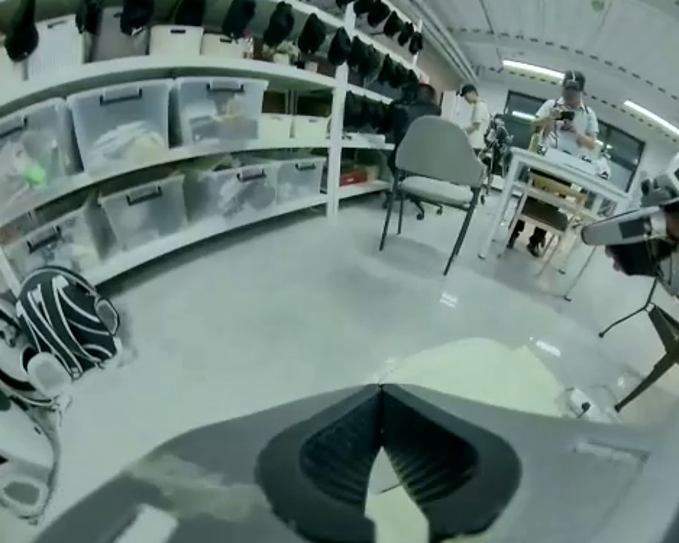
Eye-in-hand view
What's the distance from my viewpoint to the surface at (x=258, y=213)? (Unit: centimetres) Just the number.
124.7
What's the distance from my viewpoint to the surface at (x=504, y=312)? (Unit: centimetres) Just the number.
89.3
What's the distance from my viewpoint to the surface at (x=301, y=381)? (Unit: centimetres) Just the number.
63.4
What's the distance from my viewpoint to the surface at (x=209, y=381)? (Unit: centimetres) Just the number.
60.6
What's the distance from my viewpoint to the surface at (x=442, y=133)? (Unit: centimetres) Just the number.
75.8
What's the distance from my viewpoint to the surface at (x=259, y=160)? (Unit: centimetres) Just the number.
123.0
